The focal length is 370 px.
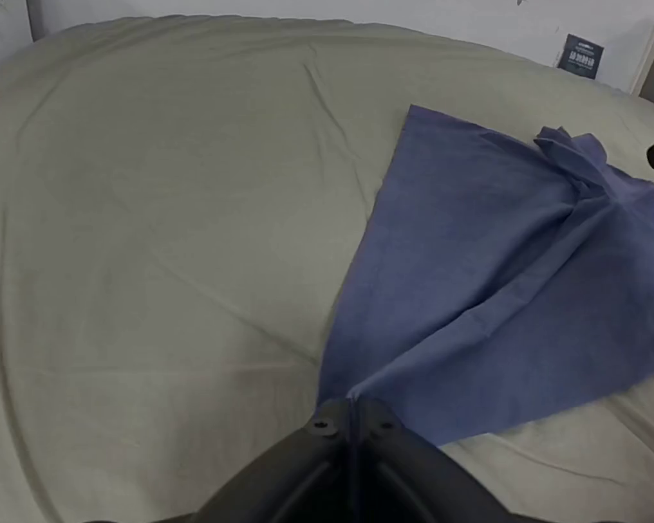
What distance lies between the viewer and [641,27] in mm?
809

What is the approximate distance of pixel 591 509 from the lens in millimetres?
156

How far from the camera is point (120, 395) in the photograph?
0.191 meters

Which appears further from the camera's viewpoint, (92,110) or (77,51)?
(77,51)

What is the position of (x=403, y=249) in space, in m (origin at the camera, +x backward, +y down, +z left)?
(-0.287, -0.009, -0.061)

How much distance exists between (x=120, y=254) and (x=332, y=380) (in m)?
0.189

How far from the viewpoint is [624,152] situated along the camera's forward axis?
1.633 feet

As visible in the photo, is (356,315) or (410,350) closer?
(410,350)

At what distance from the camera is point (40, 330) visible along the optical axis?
0.683 feet

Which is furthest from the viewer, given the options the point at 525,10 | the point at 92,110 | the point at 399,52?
the point at 525,10

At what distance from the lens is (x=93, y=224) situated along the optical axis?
0.914 ft

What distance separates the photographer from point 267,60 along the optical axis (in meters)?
0.563

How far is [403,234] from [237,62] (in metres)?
0.454

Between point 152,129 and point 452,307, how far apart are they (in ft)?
1.235

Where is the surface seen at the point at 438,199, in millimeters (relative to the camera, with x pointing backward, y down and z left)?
(-333, -59, -105)

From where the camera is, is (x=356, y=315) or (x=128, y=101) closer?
(x=356, y=315)

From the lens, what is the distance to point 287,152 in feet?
1.212

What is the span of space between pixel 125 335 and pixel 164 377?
0.043 meters

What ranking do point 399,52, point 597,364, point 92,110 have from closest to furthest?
point 597,364 < point 92,110 < point 399,52

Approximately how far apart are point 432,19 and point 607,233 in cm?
94.9

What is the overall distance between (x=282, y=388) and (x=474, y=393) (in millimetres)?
116

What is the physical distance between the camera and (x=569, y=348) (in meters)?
0.223

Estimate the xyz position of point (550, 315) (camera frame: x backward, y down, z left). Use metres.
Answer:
(-0.240, 0.043, -0.167)
